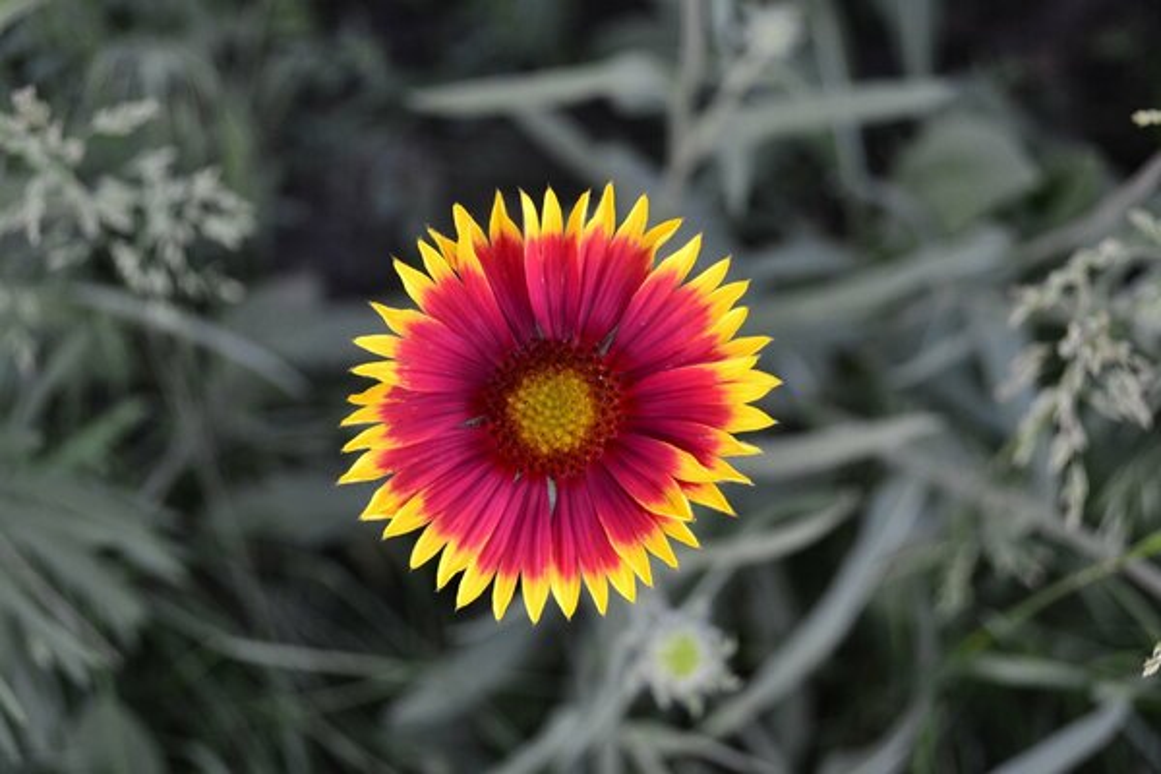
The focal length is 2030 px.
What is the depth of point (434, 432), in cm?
30.6
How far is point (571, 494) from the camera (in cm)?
31.3
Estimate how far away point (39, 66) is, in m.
0.383
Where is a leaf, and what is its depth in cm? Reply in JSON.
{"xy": [885, 283], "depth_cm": 39.8}
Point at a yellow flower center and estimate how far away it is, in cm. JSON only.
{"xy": [552, 409], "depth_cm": 32.1}
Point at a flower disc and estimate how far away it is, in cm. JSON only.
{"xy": [554, 403], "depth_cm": 32.1}
